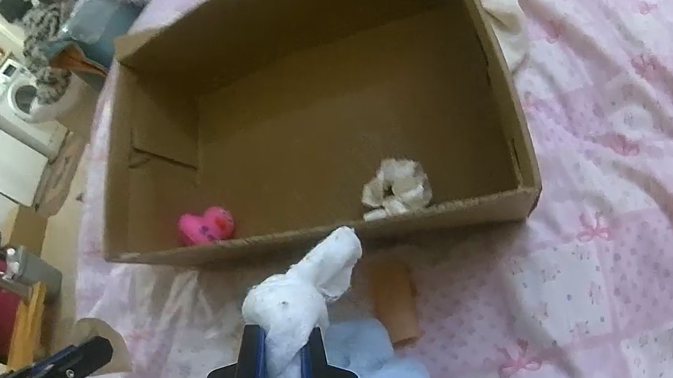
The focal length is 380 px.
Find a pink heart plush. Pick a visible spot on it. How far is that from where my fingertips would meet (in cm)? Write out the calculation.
Where the fingertips would meet: at (286, 348), depth ≈ 12.9 cm
Pink heart plush: at (206, 224), depth ≈ 30.7 cm
Forward = object depth - fingertip depth = 30.7 - 12.9 = 17.8 cm
Right of the fingertips ≈ -6.3 cm
Down from the fingertips ≈ -5.1 cm
Total distance = √(forward² + right² + down²) = √(17.8² + (-6.3)² + (-5.1)²) = 19.6 cm
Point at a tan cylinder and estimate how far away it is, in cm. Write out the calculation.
Pixel: (394, 302)
Edges: (372, 305), (417, 294)
Span in pixels = √((417 - 372)² + (305 - 294)²) = 46 px
Real span ≈ 2.8 cm
Distance from the camera = focal length · real span / span in pixels = 380 · 2.8 / 46 = 23.1 cm
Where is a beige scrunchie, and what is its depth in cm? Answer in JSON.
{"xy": [398, 184], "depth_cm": 21.4}
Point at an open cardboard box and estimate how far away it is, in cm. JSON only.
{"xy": [348, 92], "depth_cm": 28.1}
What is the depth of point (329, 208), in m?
0.28
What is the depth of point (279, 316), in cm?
11.8
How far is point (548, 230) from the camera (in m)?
0.18
